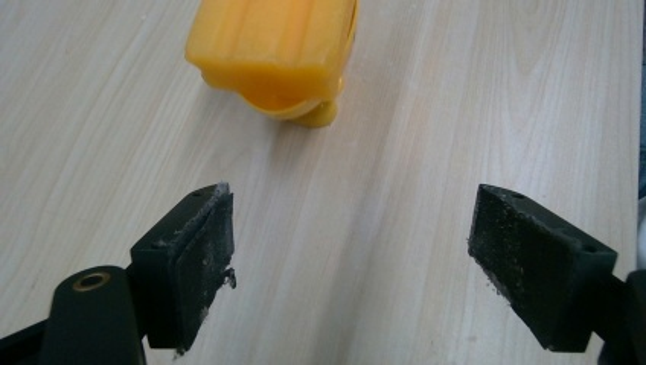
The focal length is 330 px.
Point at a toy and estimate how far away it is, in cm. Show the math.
Pixel: (275, 47)
Edge pixels: (194, 63), (346, 63)
Size in pixels = 346 - 194 = 152 px
Actual size ≈ 7.1 cm
Distance from the camera = focal length × actual size / size in pixels = 330 × 7.1 / 152 = 15.4 cm
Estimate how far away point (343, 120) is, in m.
0.226
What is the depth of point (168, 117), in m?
0.243
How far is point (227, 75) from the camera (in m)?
0.156
